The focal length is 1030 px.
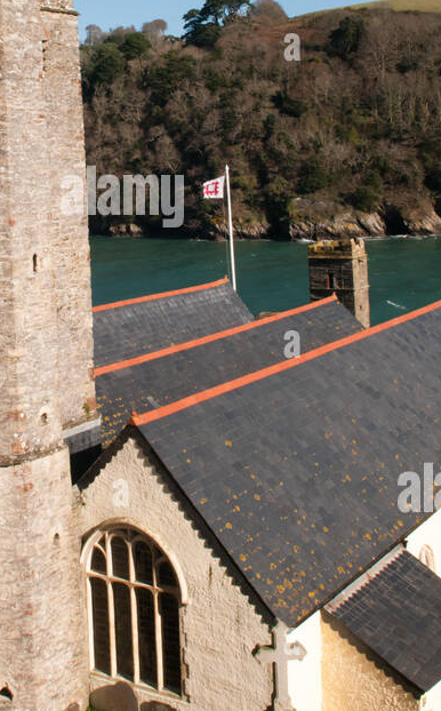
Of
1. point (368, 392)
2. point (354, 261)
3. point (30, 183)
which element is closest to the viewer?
point (30, 183)

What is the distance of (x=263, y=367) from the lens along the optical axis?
25.3 metres

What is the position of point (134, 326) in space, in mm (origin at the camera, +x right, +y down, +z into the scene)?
(-2198, -752, 26189)

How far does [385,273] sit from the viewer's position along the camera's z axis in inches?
2854

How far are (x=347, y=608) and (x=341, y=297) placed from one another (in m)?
15.1

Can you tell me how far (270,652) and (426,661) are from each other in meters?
3.37

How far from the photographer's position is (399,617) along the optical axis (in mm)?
18869

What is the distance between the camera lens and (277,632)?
15.6 metres

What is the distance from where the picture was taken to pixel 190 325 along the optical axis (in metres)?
28.1

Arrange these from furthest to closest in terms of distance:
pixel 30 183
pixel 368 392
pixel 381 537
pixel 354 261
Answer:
pixel 354 261
pixel 368 392
pixel 381 537
pixel 30 183

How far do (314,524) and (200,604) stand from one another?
2573 millimetres

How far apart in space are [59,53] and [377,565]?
11021 millimetres

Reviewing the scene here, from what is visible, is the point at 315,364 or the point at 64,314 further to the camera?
the point at 315,364

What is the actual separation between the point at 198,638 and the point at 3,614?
3190 mm

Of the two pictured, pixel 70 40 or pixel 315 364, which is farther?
pixel 315 364

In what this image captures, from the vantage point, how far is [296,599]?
663 inches

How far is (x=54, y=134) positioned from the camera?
723 inches

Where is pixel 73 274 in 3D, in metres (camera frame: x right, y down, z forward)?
(-2.75, -1.51, 19.12)

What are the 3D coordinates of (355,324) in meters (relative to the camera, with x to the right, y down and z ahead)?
(3.88, -0.95, 30.42)

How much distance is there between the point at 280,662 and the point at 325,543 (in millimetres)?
3569

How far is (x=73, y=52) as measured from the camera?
18.9 metres

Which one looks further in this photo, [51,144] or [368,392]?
[368,392]

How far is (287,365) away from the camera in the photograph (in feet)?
73.0
